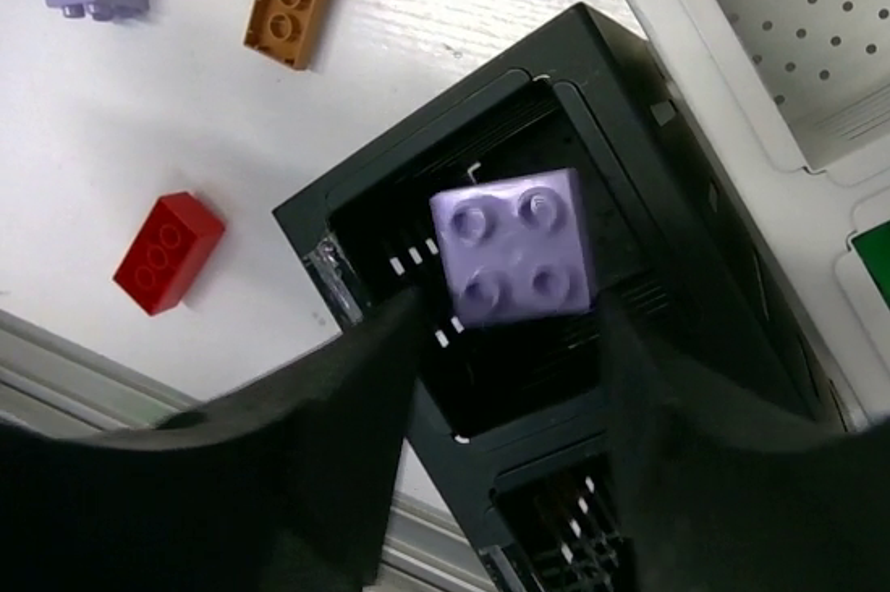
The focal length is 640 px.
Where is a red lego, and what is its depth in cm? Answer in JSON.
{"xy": [178, 238], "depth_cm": 33.2}
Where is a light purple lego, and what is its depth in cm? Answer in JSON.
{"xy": [512, 235], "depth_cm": 14.9}
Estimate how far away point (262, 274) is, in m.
0.346
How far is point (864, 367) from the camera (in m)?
0.145
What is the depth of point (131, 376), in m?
0.394
